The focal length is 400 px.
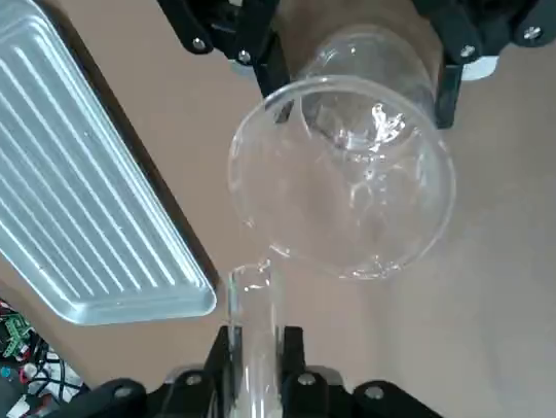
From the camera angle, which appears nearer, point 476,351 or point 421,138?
point 421,138

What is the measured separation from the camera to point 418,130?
130mm

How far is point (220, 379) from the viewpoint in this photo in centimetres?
11.6

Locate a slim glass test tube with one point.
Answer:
(252, 325)

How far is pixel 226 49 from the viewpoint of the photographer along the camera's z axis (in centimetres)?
16.6

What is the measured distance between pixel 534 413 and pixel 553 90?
0.266 metres

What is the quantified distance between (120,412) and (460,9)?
5.89 inches

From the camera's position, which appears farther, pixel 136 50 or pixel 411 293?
pixel 411 293

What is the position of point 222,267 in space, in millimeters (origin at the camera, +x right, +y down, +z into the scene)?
(-44, 46, 318)

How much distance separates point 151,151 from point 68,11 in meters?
0.093

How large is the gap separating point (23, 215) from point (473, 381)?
402 mm

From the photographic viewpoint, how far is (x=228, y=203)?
0.281 meters

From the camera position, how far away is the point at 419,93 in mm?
197

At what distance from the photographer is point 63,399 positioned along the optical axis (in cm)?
55.2

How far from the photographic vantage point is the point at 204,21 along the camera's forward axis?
0.156 meters

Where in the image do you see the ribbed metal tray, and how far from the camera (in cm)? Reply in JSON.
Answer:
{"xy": [67, 202], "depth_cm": 32.1}

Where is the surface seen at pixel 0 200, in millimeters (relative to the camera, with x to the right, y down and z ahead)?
(-238, -7, 343)

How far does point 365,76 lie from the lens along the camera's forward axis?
199 millimetres

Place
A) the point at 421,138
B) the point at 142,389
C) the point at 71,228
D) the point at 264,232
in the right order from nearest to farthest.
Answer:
the point at 142,389, the point at 421,138, the point at 264,232, the point at 71,228
